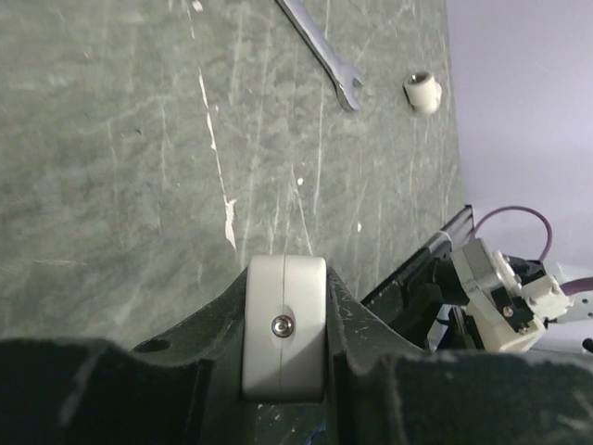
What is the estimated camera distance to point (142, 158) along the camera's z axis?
0.214 metres

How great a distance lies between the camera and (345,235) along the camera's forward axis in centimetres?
38.4

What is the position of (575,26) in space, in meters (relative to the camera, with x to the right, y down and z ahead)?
(0.439, -0.307, 0.606)

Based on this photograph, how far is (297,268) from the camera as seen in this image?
106 mm

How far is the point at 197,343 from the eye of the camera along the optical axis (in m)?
0.077

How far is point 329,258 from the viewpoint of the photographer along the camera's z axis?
36.0cm

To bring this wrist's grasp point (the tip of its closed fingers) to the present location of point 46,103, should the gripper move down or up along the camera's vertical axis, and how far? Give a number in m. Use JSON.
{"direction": "up", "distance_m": 0.070}

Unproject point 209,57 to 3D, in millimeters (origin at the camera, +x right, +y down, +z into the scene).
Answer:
(-54, -103, 253)

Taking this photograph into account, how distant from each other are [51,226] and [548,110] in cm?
73.9

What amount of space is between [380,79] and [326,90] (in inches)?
4.93

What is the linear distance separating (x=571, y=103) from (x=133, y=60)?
689 mm

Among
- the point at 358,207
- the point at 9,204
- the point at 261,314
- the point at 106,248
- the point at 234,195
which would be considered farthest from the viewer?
the point at 358,207

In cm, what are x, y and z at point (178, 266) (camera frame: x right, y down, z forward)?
(-6.7, 2.5, 23.1)

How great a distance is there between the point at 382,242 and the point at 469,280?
0.218 metres

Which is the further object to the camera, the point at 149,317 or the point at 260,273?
the point at 149,317

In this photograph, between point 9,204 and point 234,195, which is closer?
point 9,204

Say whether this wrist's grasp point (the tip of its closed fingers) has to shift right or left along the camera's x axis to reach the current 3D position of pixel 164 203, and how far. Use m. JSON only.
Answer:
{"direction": "left", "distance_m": 0.073}

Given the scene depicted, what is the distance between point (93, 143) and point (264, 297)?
138mm

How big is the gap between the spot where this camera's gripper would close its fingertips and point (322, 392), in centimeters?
5.6

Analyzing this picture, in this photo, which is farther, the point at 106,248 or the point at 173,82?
the point at 173,82

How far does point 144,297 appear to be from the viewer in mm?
213

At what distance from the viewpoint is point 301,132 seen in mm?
329

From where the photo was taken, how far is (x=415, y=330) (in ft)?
0.976

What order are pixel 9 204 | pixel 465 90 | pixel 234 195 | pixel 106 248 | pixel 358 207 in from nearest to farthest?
pixel 9 204, pixel 106 248, pixel 234 195, pixel 358 207, pixel 465 90

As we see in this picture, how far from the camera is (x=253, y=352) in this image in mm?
99

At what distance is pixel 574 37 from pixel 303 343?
2.443 ft

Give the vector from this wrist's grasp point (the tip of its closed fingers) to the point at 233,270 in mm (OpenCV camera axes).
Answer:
(-41, 13, 116)
